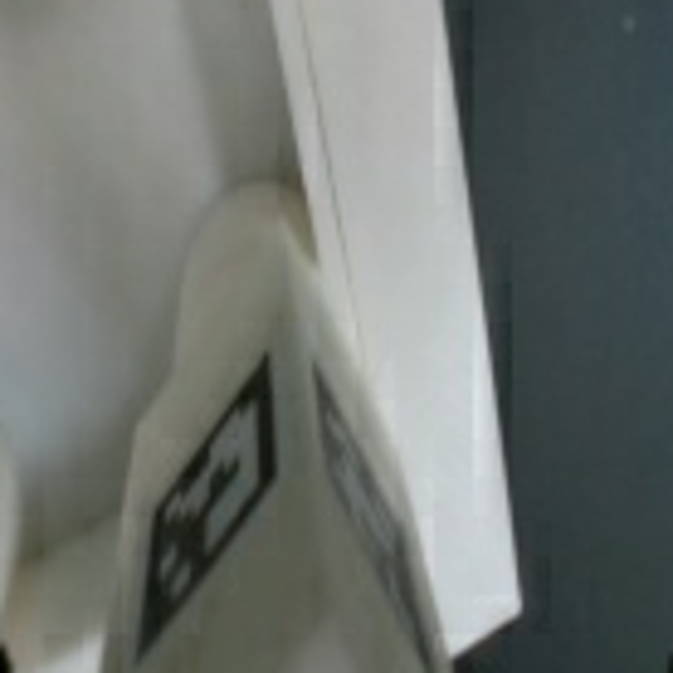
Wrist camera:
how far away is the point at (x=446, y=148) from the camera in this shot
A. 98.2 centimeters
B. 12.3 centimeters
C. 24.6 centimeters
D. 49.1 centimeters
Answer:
B
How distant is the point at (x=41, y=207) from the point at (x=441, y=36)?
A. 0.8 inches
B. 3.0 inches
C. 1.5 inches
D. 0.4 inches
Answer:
B
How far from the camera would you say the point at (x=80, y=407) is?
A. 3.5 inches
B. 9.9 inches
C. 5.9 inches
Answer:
C
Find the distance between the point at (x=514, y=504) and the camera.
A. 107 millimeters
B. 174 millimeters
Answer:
B
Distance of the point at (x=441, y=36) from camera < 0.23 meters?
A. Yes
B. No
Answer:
A
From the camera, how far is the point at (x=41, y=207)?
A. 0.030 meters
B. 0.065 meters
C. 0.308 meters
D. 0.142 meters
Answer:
D
